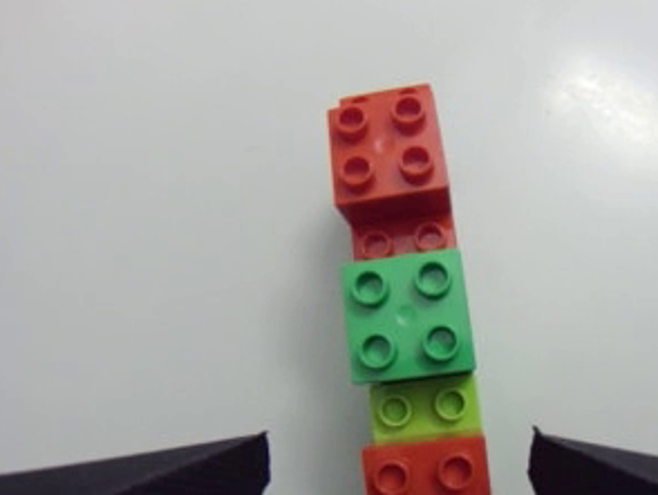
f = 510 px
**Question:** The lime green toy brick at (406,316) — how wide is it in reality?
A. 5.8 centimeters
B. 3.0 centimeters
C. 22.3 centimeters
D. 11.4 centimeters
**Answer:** B

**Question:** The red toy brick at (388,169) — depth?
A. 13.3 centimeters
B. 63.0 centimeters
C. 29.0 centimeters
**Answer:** A

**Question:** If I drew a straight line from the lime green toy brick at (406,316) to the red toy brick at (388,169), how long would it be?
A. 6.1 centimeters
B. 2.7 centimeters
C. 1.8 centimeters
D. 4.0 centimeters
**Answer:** D

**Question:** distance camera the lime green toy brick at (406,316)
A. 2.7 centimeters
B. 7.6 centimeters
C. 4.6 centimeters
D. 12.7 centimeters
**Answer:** D

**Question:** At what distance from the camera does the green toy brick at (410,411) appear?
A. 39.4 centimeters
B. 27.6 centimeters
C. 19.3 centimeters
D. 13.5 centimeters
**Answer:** D

